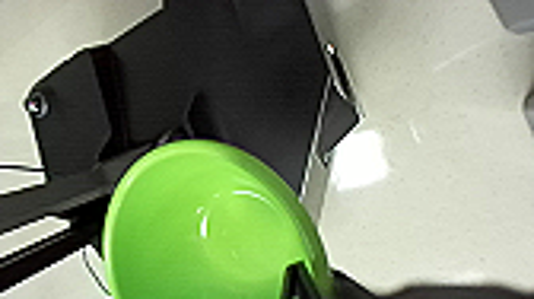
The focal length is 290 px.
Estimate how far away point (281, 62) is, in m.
0.43
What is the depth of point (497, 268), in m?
0.66
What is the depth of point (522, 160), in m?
0.61
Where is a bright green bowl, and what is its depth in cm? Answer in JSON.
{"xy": [211, 227], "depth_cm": 18.0}
